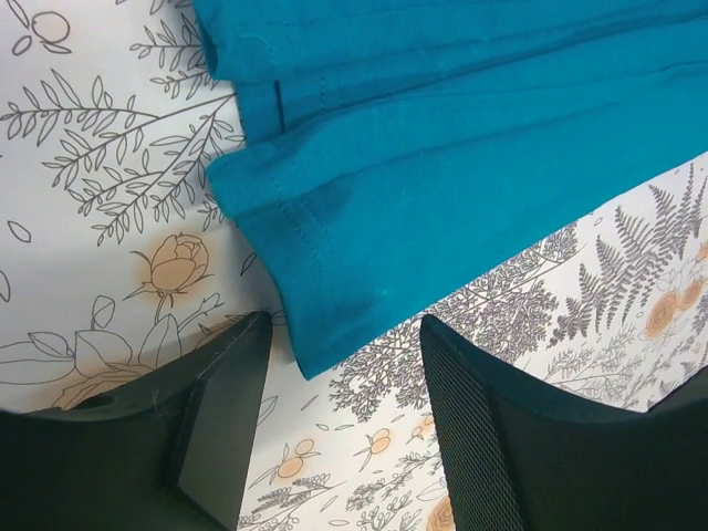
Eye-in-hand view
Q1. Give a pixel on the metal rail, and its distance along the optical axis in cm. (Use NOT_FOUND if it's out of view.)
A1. NOT_FOUND

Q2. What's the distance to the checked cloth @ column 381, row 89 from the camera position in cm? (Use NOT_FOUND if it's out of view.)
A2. NOT_FOUND

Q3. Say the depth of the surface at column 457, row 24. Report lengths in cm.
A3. 14.0 cm.

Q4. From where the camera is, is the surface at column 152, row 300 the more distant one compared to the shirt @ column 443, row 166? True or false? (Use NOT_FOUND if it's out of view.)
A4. False.

